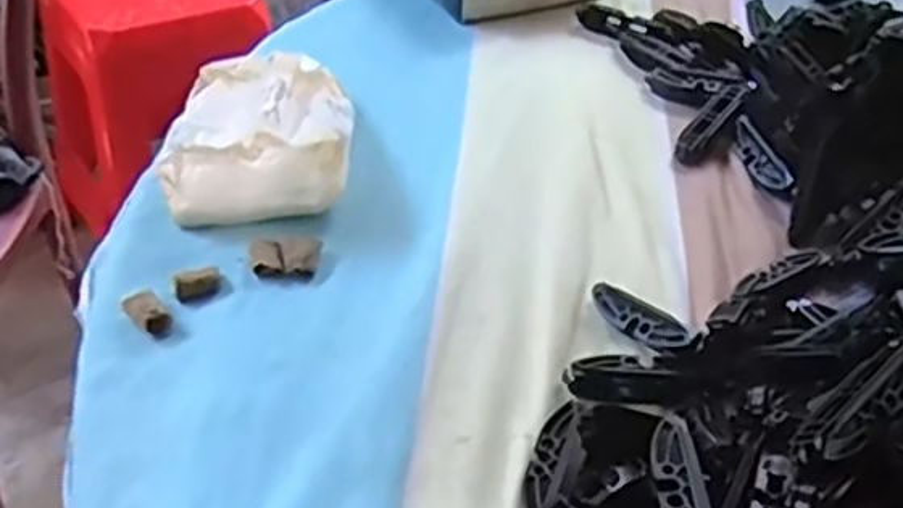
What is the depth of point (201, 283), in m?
0.487
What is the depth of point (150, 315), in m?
0.472
